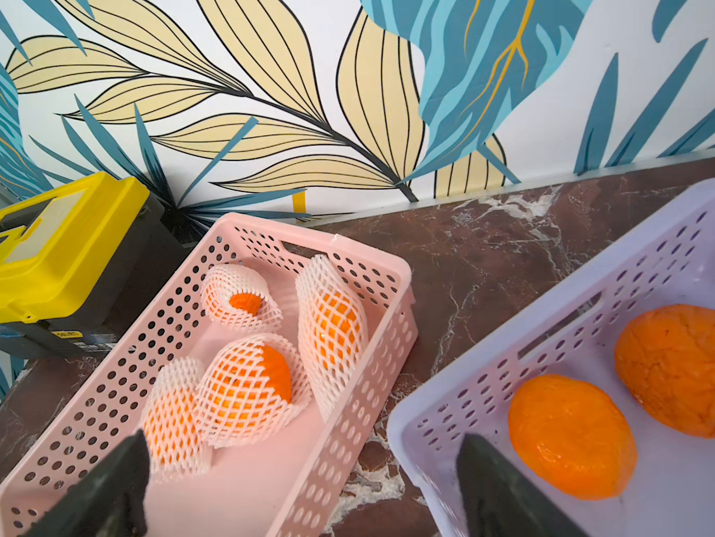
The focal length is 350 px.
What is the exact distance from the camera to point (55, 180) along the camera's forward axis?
1.635 ft

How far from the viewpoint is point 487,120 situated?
38.1cm

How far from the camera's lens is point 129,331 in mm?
342

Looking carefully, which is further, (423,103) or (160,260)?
(160,260)

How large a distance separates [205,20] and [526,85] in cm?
31.3

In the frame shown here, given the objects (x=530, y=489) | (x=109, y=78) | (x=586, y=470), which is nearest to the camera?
(x=530, y=489)

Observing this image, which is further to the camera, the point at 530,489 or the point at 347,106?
the point at 347,106

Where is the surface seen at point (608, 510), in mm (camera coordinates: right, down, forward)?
(145, 132, 244)

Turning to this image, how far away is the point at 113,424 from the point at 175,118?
336mm

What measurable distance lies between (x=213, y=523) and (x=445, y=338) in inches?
9.69

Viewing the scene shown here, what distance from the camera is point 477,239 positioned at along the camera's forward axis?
383mm

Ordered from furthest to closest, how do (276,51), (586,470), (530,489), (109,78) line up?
(109,78) → (276,51) → (586,470) → (530,489)

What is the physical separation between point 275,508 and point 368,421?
101mm

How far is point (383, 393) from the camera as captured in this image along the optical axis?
304 millimetres

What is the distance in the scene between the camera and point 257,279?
383 mm

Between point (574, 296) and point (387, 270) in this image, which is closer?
point (574, 296)

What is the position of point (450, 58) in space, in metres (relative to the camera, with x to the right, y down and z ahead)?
(0.083, -0.182, 0.338)

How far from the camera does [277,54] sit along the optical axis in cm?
34.1

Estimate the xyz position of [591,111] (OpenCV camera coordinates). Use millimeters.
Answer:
(216, -139, 369)

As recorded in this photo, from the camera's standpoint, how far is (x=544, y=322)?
0.775 feet

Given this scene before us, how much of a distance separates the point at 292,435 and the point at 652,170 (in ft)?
1.30

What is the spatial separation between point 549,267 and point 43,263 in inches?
18.40

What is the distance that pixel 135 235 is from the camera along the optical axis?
37.8 centimetres
